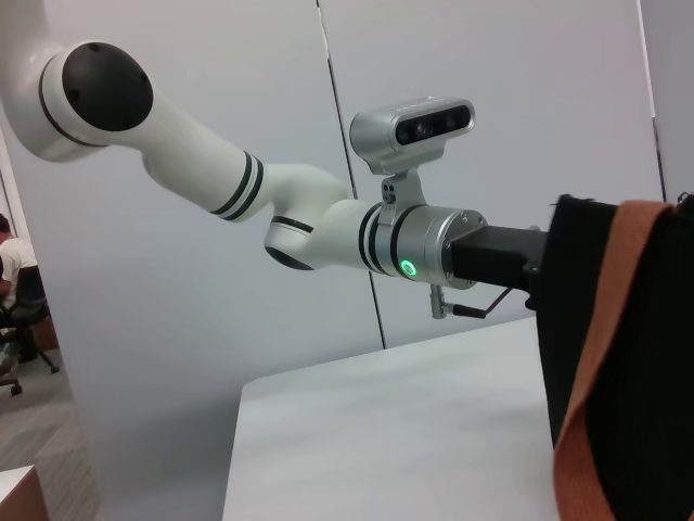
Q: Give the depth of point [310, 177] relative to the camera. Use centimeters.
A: Approx. 59.0 cm.
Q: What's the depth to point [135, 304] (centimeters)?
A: Approx. 83.1 cm.
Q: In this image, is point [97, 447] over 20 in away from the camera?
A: Yes.
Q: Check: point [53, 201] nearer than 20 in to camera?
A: No.
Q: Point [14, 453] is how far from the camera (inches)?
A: Approx. 111.1 in.
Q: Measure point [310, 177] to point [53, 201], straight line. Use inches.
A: Approx. 15.3 in.
